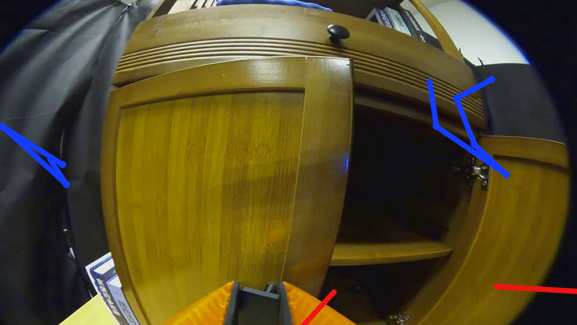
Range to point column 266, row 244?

15.7cm

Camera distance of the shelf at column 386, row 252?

23.9cm

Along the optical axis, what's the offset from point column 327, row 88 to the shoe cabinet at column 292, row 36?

5.5cm

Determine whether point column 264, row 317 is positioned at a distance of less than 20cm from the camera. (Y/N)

Y

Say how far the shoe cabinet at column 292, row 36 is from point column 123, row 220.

31.0cm

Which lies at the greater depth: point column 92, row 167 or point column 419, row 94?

point column 92, row 167

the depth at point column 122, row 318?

19.7cm

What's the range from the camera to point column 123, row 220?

17.7cm

